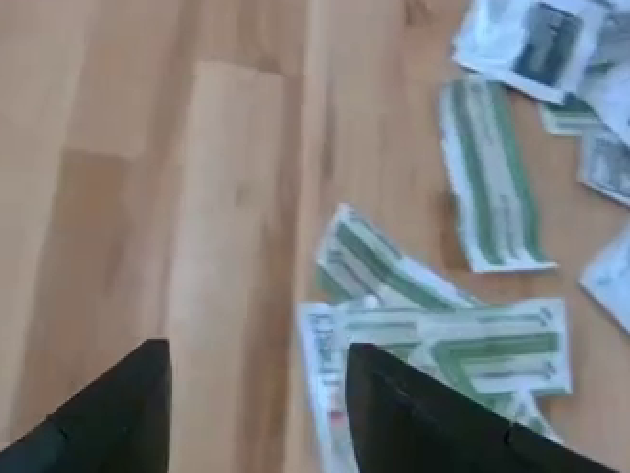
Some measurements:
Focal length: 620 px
The estimated depth of the point at (588,324) from the camera is 0.253 m.
The image puts the point at (554,60) at a depth of 0.292 m.
From the camera's viewpoint, the closer of the point at (521,4) and the point at (226,67) is the point at (226,67).
